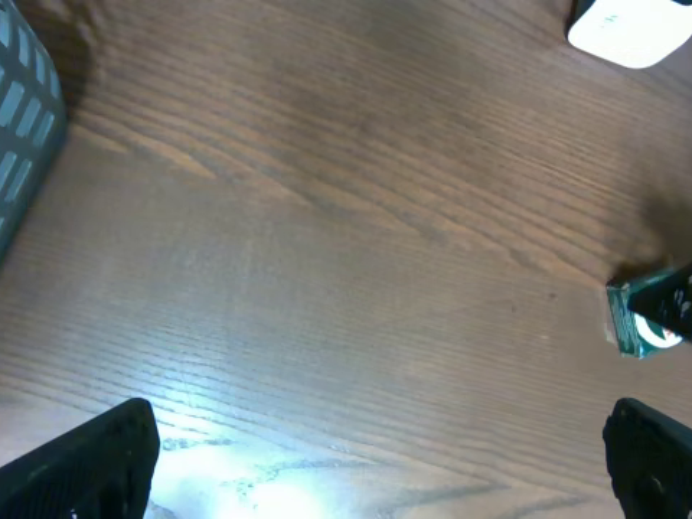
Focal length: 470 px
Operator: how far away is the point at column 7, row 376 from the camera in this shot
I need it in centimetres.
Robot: It's about 32.5 centimetres away.
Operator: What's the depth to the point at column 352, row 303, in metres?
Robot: It's roughly 0.362 metres from the lens.
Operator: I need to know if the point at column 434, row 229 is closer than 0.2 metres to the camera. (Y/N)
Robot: N
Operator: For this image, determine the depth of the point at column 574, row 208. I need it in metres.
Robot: It's about 0.395 metres away.
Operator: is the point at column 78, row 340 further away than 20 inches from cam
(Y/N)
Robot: N
